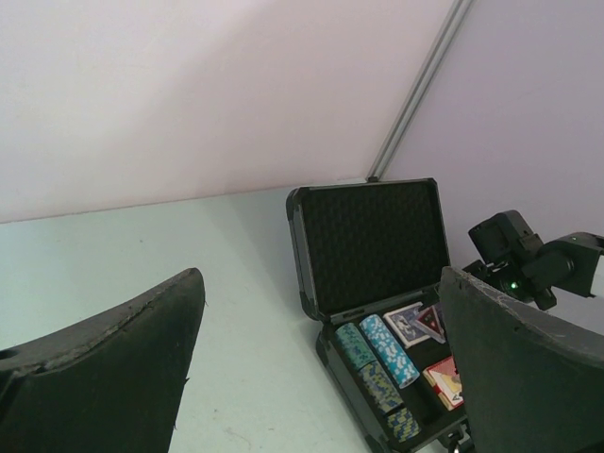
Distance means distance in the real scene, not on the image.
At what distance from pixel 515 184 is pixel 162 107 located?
27.02 inches

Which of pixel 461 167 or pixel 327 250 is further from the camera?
pixel 461 167

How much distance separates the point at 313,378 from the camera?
0.61 meters

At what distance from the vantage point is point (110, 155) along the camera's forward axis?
665mm

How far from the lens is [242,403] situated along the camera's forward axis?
54.9 cm

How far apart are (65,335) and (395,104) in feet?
3.15

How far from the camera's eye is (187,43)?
60.2 centimetres

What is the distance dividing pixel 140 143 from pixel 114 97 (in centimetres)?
9.1

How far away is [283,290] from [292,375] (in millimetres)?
160

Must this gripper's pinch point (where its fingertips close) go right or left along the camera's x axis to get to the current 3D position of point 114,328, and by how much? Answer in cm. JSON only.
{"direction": "left", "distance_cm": 4.8}

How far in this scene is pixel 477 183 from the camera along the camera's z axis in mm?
879

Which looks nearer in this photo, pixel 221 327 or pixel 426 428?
pixel 426 428

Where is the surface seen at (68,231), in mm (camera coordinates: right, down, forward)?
(-373, 8, 669)

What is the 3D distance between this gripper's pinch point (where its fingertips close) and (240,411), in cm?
46.1

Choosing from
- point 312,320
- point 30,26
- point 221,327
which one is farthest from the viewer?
point 312,320

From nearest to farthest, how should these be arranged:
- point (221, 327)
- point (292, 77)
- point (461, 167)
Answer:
1. point (221, 327)
2. point (292, 77)
3. point (461, 167)

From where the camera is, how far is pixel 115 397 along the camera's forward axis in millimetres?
89

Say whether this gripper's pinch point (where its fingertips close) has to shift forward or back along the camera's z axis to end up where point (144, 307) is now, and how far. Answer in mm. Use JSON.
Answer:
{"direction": "back", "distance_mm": 43}

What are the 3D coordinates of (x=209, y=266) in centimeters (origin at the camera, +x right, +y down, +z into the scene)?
(-15.7, 6.9, 70.3)

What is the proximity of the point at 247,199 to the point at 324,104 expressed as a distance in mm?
254

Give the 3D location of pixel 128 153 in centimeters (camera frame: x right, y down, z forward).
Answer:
(-28.2, -12.0, 68.0)

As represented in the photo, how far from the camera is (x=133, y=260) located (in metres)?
0.67

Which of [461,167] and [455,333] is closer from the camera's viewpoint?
[455,333]

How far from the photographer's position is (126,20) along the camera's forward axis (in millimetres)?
540

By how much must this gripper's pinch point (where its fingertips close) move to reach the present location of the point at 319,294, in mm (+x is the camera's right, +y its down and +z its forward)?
(21, 88, 479)

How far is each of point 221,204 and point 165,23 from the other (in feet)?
1.17

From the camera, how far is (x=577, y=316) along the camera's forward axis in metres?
0.75
